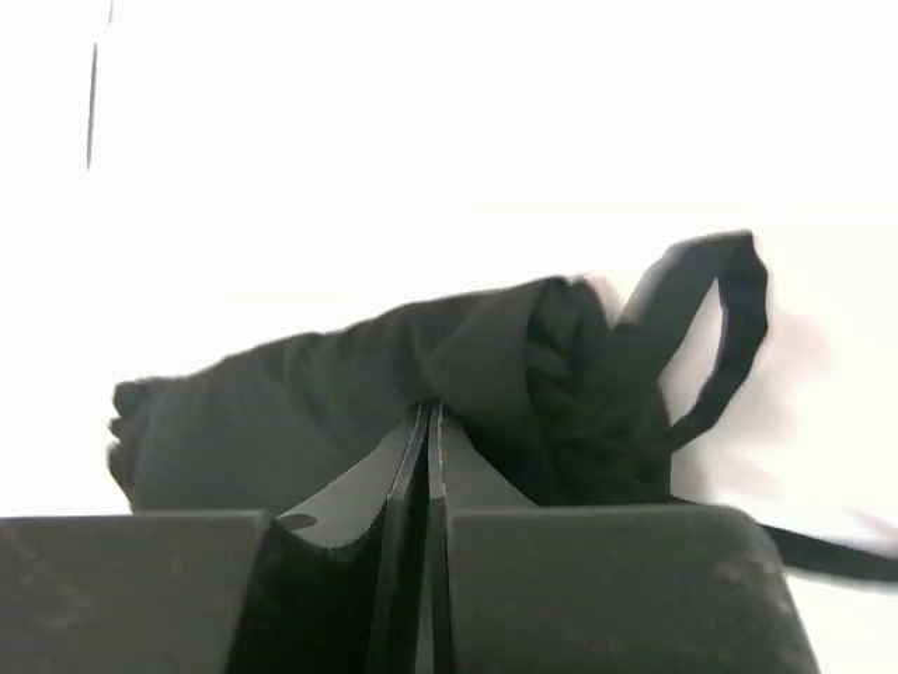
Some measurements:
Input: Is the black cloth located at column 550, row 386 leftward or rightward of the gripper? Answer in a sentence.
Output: Compared with the jaws, the black cloth located at column 550, row 386 is off to the right.
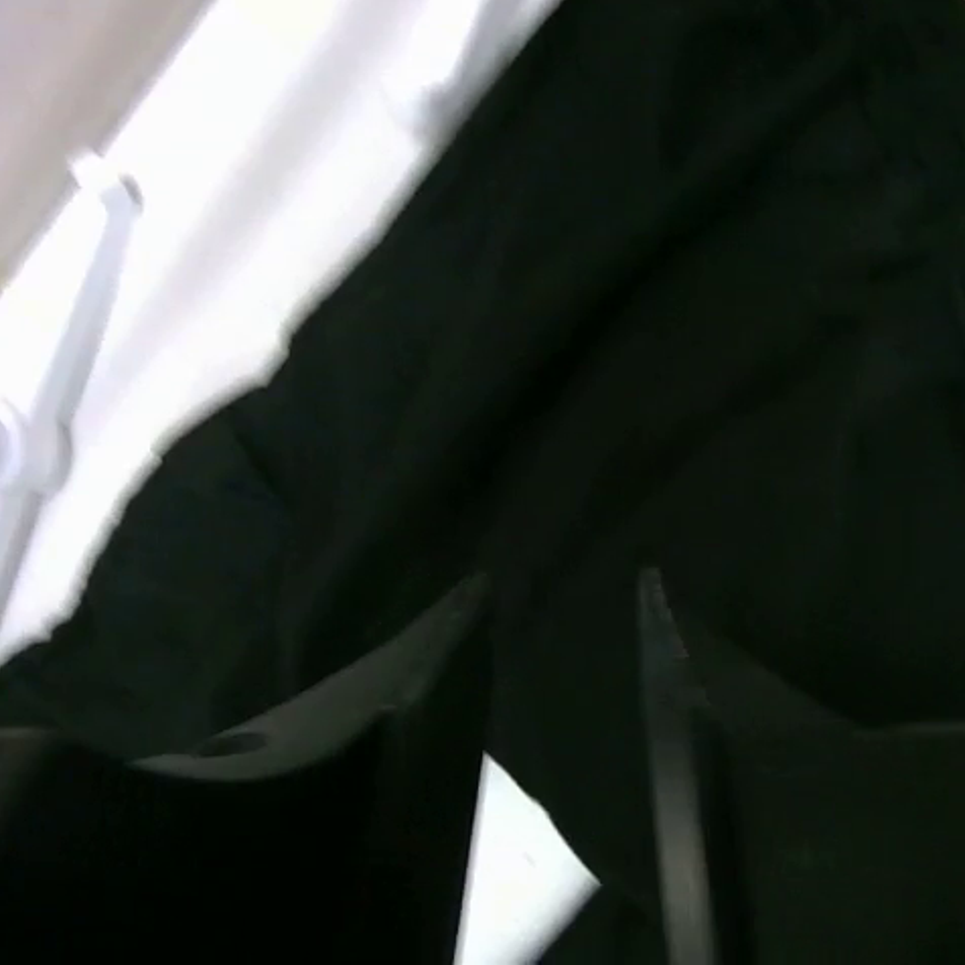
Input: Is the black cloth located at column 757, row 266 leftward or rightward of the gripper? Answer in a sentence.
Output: Compared with the jaws, the black cloth located at column 757, row 266 is off to the right.
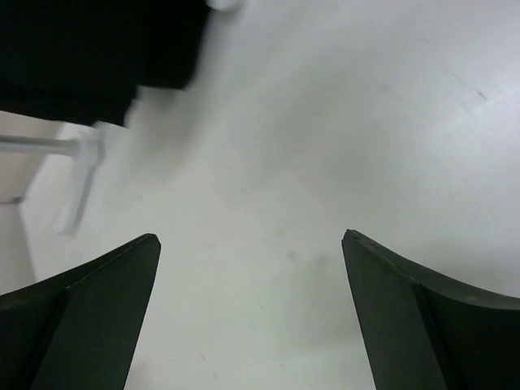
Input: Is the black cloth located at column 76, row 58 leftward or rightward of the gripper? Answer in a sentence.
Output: Compared with the jaws, the black cloth located at column 76, row 58 is off to the left.
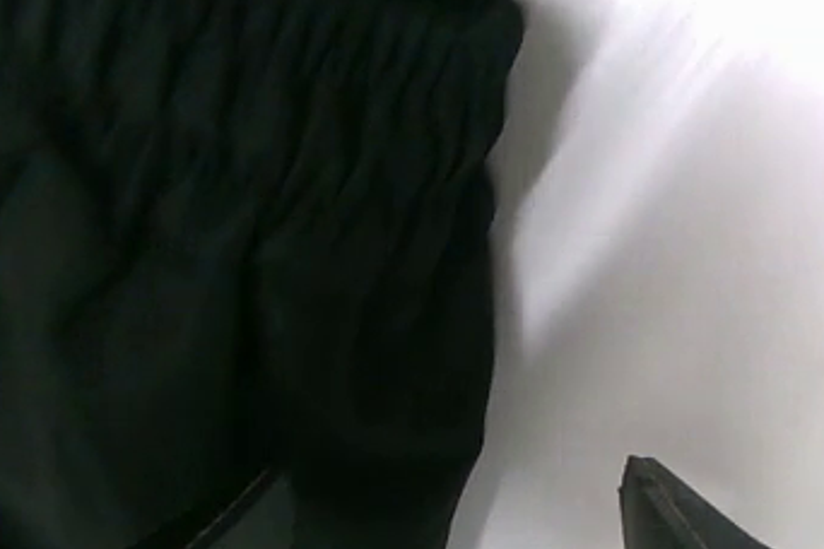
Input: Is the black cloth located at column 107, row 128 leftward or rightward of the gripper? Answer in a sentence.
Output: Compared with the jaws, the black cloth located at column 107, row 128 is off to the left.
